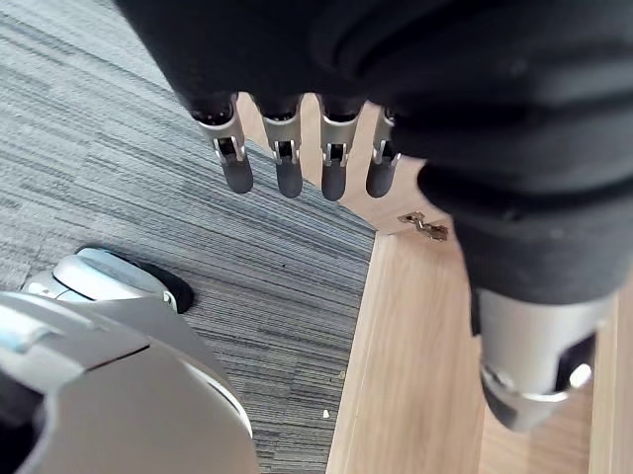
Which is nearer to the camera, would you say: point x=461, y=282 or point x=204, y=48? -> Point x=204, y=48
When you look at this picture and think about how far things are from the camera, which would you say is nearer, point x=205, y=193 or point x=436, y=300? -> Point x=205, y=193
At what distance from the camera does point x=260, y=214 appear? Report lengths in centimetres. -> 62.1 cm
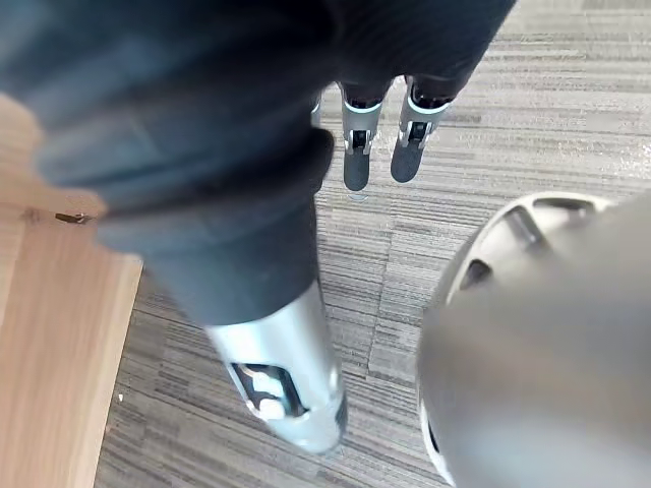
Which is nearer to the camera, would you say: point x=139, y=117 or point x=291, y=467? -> Point x=139, y=117
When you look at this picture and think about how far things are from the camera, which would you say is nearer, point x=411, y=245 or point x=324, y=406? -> Point x=324, y=406
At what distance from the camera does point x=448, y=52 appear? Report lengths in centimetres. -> 7.7 cm
